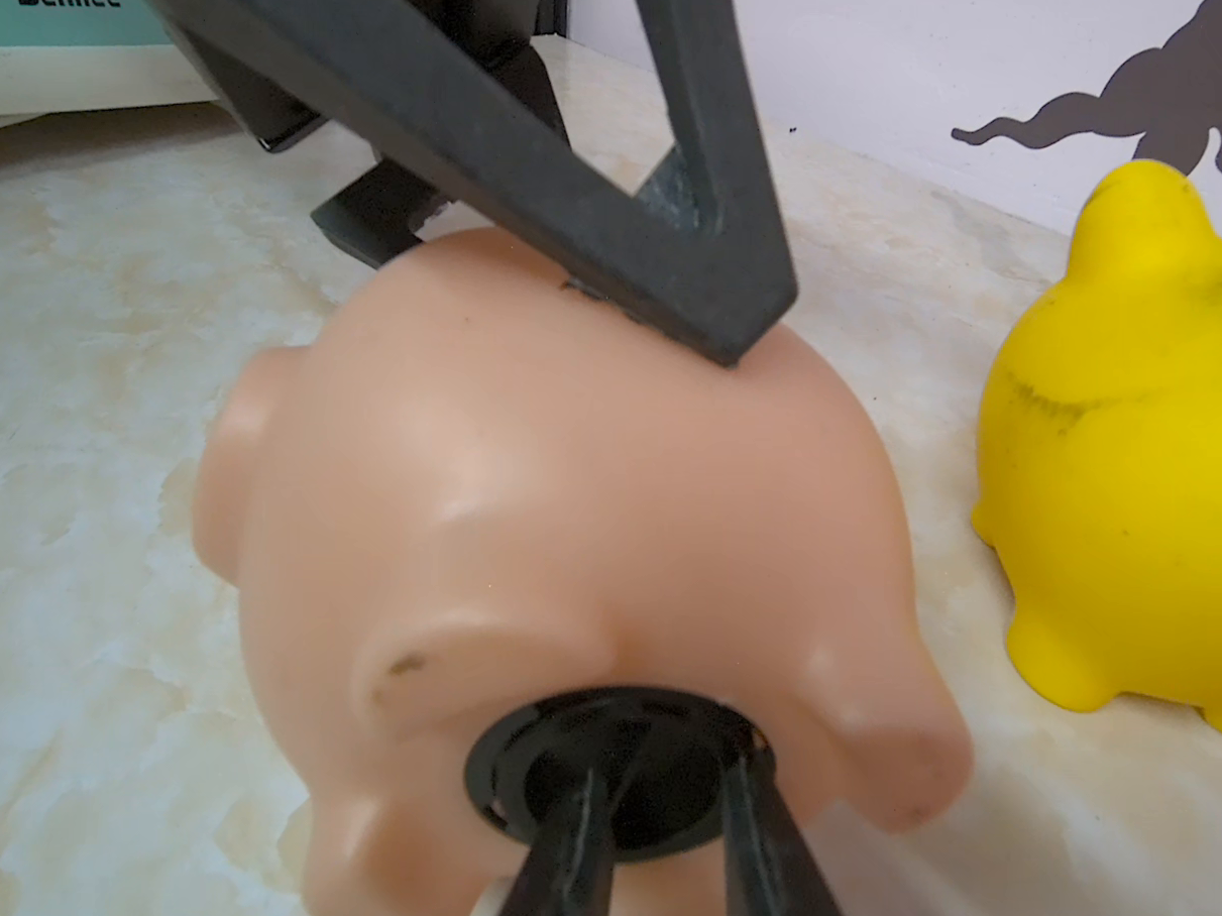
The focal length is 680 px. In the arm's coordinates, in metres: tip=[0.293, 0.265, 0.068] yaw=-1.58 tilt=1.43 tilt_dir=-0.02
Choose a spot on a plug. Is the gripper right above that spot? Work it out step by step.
Plug: pixel (496, 765)
Where the gripper would land: (670, 813)
Gap right in the image ≈ -0.023 m
Gap up in the image ≈ -0.002 m
Image right, in the arm's axes = (cos(yaw), sin(yaw)) = (cos(-1.58), sin(-1.58)) = (-0.009, -1.000)
Image up, in the arm's axes = (-sin(yaw), cos(yaw)) = (1.000, -0.009)
Move = gap right × image right + gap up × image up = -0.023 × (-0.009, -1.000) + (-0.002) × (1.000, -0.009) = (-0.002, 0.023) m
Goal = tip + move = (0.293, 0.265) + (-0.002, 0.023) = (0.291, 0.288) m
Length of the move = √((-0.002)² + 0.023²) = 0.023 m
Lined up (within 0.02 m)? 0.023 ≥ 0.02, so no
